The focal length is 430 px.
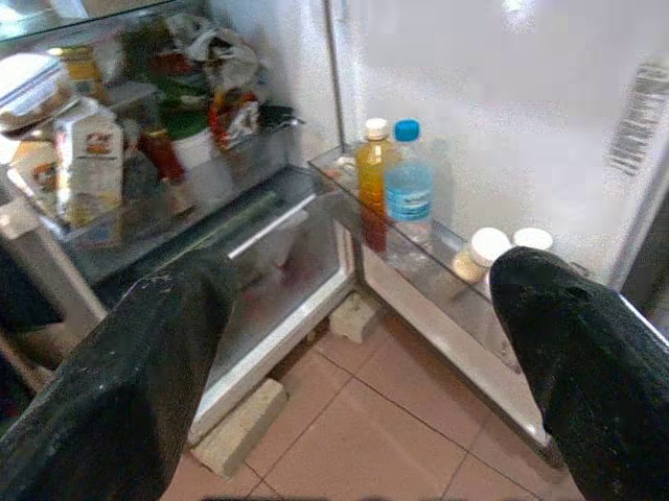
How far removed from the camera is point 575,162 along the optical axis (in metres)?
0.397

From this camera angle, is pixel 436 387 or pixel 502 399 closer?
pixel 502 399

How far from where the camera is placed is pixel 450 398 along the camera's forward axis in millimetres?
876

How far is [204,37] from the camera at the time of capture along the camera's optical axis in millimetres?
720

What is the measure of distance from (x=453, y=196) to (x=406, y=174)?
0.348ft

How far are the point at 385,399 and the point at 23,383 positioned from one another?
661 mm

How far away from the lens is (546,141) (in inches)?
16.46

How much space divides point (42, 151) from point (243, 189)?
331mm

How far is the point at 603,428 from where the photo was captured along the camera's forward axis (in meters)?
0.063

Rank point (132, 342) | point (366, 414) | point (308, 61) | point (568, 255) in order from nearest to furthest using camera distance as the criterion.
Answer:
point (132, 342)
point (568, 255)
point (308, 61)
point (366, 414)

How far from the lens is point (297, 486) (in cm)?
78.8

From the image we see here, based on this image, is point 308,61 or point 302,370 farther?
point 302,370

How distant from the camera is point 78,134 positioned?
0.580m

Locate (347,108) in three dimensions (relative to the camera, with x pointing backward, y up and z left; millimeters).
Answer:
(-731, 245, -18)

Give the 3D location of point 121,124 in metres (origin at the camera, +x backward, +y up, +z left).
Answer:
(-0.659, 0.195, 0.339)

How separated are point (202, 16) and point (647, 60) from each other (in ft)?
2.394

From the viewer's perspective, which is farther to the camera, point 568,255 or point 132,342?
point 568,255

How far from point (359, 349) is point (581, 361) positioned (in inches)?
36.78

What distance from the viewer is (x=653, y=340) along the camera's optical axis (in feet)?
0.206

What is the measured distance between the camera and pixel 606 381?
0.205 ft

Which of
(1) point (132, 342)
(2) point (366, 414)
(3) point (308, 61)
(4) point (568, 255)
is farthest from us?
(2) point (366, 414)

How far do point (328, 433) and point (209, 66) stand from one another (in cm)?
73.6

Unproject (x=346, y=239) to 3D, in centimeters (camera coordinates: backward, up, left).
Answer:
(-92.7, 2.0, -2.0)
